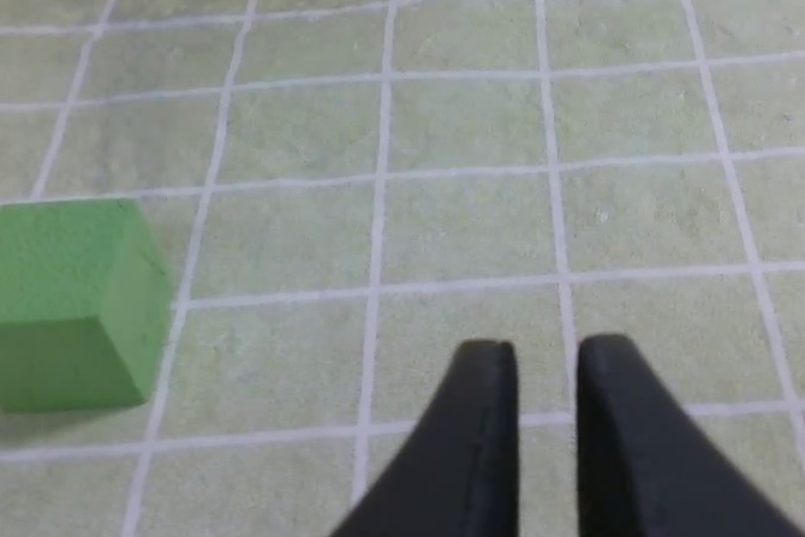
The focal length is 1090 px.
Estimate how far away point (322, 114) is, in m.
0.325
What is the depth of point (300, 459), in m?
0.242
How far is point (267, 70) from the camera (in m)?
0.340
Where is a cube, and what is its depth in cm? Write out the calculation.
Location: (57, 323)
Opposite edges: (53, 203), (63, 409)
Size in pixels = √((63 - 53)² + (409 - 203)²) = 206 px
Real size ≈ 4.7 cm
Depth = focal length · real size / size in pixels = 1090 · 4.7 / 206 = 24.9 cm
